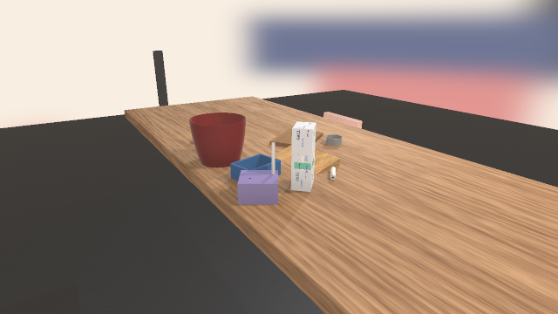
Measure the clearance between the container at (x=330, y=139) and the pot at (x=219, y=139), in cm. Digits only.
23
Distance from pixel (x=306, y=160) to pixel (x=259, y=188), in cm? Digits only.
10
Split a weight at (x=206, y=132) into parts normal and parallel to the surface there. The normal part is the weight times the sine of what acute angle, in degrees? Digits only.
4
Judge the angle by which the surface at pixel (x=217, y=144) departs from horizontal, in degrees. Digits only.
81
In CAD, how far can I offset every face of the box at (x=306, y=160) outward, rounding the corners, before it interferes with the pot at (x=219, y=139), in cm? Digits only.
13
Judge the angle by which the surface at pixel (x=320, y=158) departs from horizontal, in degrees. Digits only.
14
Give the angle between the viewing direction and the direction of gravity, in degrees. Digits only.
70
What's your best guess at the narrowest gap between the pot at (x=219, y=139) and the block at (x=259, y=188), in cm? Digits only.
11
